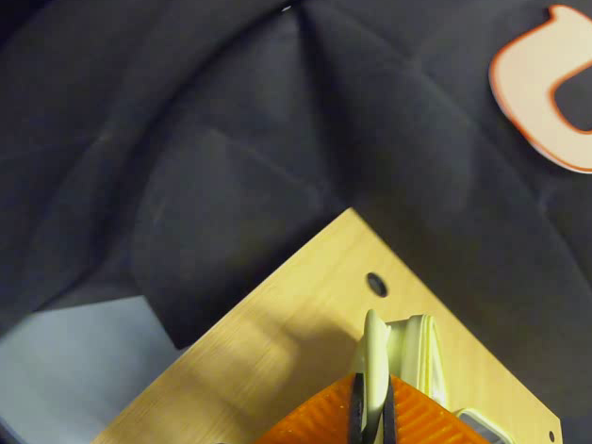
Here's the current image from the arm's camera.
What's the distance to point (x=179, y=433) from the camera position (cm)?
19.4
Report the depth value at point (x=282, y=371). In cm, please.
31.0
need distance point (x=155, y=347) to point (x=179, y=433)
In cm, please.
65.3
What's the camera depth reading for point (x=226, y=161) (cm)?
64.9
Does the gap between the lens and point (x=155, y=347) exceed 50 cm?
Yes.
